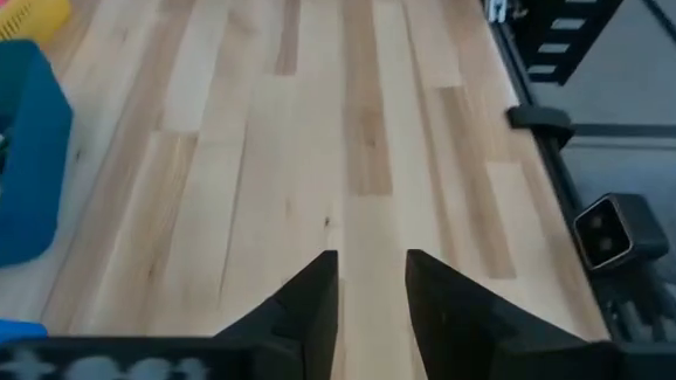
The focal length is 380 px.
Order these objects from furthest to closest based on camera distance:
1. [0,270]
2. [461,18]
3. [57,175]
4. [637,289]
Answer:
[461,18], [57,175], [0,270], [637,289]

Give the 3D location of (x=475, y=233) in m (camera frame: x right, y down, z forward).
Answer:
(0.112, 0.035, 0.307)

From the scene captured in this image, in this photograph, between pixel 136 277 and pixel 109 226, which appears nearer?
pixel 136 277

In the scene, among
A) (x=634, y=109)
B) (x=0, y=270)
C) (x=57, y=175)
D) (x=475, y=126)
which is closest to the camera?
(x=0, y=270)

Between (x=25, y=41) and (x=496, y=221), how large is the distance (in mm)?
426

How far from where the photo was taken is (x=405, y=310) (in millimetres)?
271

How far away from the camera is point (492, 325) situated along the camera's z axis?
0.207 ft

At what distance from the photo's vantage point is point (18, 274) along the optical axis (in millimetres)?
279

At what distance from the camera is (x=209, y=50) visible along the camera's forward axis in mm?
432

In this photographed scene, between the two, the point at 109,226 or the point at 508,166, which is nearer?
the point at 109,226

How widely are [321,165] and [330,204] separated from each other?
0.042 meters

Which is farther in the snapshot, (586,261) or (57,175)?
(57,175)

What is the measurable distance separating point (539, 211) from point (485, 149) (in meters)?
0.075

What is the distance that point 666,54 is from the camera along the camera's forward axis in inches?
78.21

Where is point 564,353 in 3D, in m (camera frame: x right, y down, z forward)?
(0.026, 0.019, 0.043)

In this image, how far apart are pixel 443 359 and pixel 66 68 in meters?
0.487

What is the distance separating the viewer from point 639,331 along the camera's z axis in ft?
0.835

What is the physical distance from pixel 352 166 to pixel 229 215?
0.115m

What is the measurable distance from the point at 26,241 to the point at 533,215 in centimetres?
39.2

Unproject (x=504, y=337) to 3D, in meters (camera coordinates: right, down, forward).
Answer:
(0.027, 0.023, 0.059)

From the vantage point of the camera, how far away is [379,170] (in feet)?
1.121

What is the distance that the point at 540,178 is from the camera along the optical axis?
34.1cm

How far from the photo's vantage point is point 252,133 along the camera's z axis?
363 millimetres
